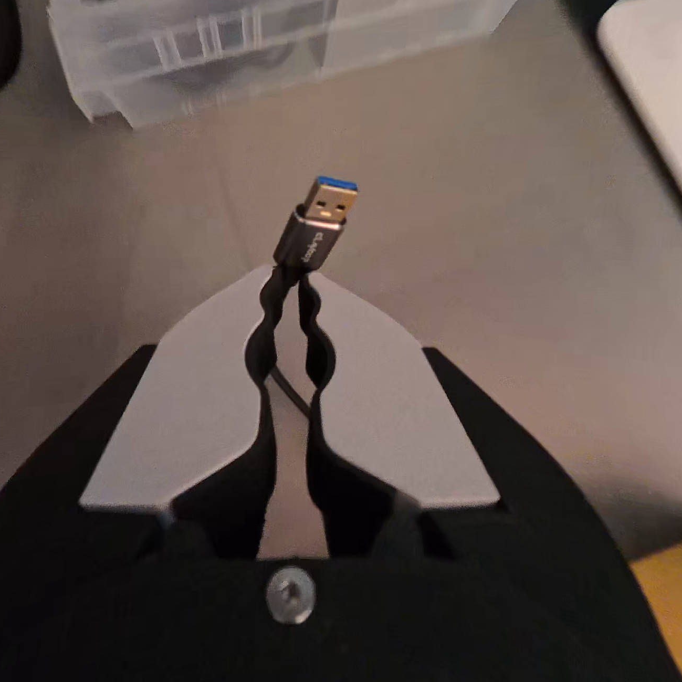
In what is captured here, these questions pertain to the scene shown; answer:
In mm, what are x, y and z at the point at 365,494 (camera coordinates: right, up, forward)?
(3, -24, 71)

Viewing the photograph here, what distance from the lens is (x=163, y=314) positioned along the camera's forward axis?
24.7 cm

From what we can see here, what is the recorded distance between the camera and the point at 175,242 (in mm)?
253

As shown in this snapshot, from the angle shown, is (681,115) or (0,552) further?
(681,115)

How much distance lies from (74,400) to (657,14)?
0.482m

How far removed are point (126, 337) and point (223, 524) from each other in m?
0.205

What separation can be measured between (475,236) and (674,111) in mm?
173

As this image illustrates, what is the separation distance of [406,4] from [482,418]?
0.257 meters

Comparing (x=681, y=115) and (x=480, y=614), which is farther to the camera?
(x=681, y=115)

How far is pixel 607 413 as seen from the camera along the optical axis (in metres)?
0.279

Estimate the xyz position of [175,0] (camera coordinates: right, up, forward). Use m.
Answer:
(-0.076, 0.154, 0.170)

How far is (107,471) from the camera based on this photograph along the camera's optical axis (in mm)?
67

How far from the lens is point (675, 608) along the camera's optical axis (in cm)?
21.9

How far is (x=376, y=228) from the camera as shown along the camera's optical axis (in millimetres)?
273

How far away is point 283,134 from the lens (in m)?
0.271

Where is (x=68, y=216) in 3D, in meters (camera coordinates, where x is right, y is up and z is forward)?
(-0.174, 0.079, 0.245)

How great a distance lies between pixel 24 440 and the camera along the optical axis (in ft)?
0.753

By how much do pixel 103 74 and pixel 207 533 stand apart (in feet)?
0.784

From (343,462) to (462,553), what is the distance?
0.021 meters

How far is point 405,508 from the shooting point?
0.068 meters
